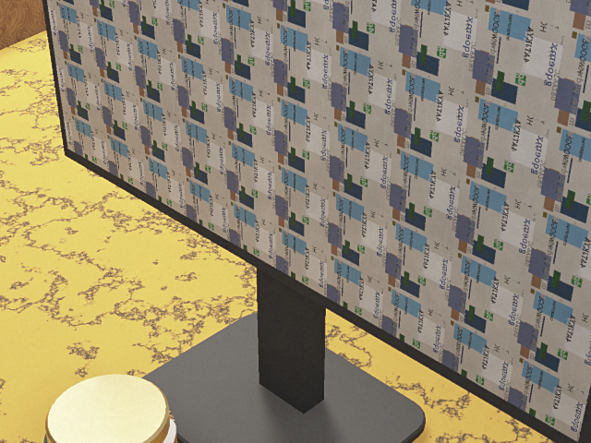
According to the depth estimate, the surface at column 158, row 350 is 905 mm from the camera.
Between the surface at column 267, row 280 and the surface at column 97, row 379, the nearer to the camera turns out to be the surface at column 97, row 379.
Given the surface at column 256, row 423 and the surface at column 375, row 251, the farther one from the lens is the surface at column 256, row 423.
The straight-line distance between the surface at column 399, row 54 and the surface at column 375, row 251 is 147 mm.
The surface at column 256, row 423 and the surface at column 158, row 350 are 144 mm apart.
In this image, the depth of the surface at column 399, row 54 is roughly 571 mm.
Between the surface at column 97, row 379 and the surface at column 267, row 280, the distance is 170 mm.
